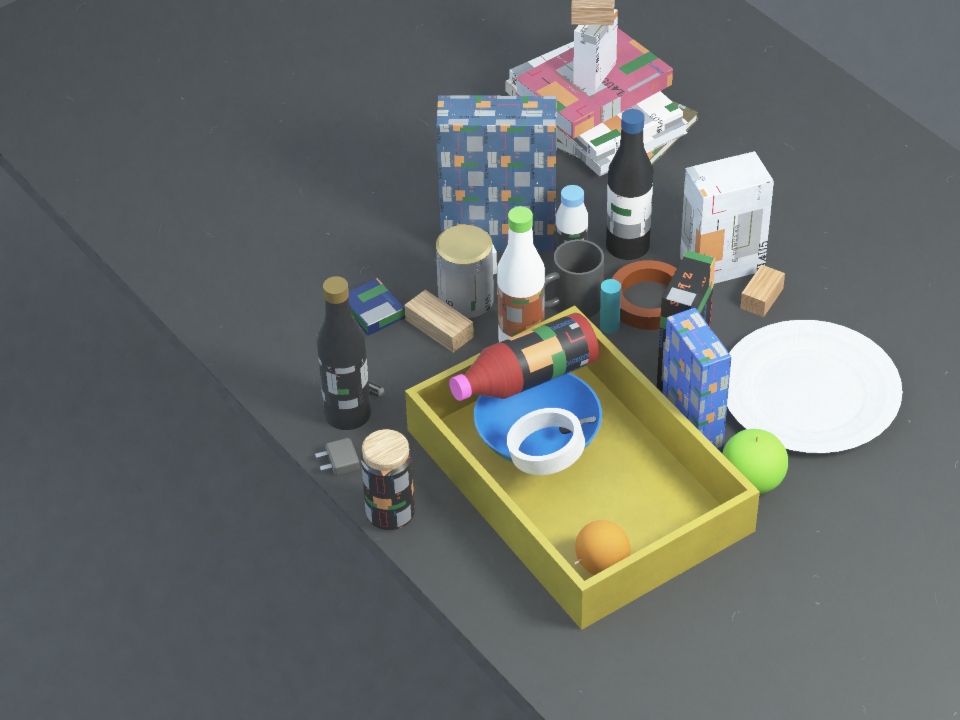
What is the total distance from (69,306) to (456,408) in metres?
1.40

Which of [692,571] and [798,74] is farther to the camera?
[798,74]

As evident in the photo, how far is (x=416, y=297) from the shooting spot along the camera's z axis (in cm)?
294.5

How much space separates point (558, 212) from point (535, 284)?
6.65 inches

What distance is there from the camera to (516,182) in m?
2.95

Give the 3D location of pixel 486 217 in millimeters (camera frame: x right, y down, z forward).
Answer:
(9, -193, 2995)

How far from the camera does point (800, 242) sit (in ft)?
9.98

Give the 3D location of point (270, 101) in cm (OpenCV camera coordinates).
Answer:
(-30.9, -38.1, 327.0)

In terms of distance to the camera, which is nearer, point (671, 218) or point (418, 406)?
point (418, 406)

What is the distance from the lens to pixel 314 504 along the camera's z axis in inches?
145.60

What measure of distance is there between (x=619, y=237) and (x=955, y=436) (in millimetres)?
528

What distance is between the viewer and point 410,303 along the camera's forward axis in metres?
2.94

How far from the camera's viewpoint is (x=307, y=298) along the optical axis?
2.99m

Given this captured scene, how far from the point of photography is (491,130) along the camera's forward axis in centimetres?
288.2

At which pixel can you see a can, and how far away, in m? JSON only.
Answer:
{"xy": [465, 269], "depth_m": 2.883}

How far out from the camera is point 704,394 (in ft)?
8.81

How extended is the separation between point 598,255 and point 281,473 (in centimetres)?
100.8

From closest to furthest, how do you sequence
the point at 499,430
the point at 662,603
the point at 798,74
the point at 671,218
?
the point at 662,603 → the point at 499,430 → the point at 671,218 → the point at 798,74
